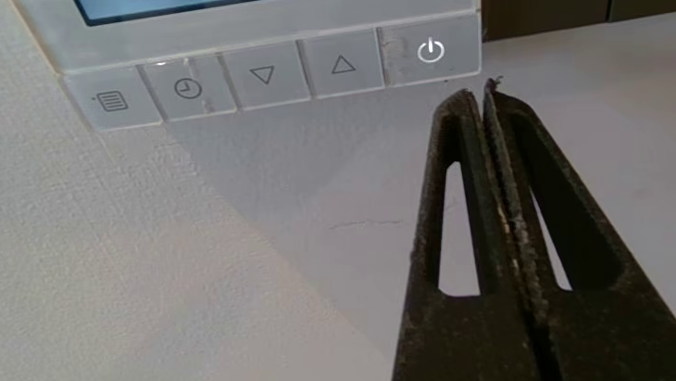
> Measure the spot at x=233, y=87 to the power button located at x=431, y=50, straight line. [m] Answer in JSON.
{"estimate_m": 0.045}
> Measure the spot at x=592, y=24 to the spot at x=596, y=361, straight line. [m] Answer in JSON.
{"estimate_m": 0.090}
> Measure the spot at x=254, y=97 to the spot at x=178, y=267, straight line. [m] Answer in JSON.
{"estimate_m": 0.083}
